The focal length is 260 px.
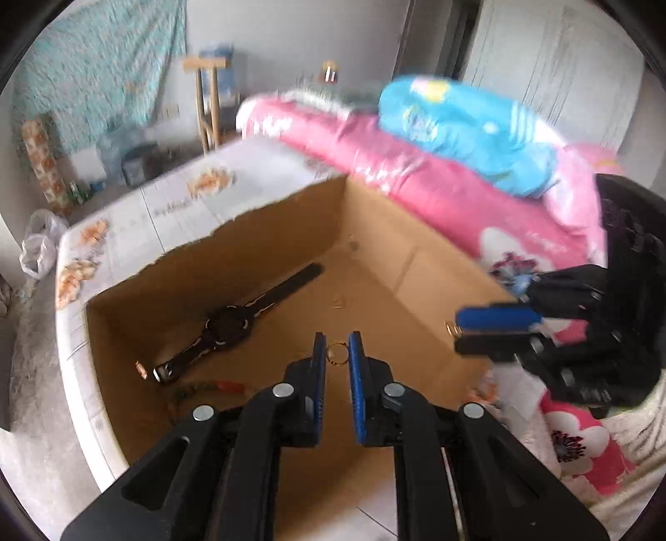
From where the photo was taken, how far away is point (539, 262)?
34.6cm

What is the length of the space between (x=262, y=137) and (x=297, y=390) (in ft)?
2.064

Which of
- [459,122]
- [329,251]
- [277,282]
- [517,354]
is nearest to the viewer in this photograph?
[517,354]

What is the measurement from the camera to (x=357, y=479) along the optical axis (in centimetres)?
18.5

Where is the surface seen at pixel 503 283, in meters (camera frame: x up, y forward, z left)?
(-0.004, 0.336, -0.264)

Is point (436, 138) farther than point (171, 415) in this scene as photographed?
Yes

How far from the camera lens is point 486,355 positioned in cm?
12.3

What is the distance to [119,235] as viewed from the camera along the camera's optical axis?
33.3cm

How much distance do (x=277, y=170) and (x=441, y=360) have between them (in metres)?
0.433

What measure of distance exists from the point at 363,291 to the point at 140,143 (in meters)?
1.881

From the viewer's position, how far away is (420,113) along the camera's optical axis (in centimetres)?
56.1

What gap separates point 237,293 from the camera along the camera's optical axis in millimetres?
271

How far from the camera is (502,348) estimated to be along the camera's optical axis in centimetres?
11.6

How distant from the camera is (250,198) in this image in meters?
0.410

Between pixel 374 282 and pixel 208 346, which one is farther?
pixel 374 282

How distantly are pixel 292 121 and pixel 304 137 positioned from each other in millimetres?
85

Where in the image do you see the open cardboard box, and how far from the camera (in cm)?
(416, 266), 25.9 cm

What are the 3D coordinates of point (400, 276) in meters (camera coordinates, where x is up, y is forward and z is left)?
(0.004, 0.286, -0.076)
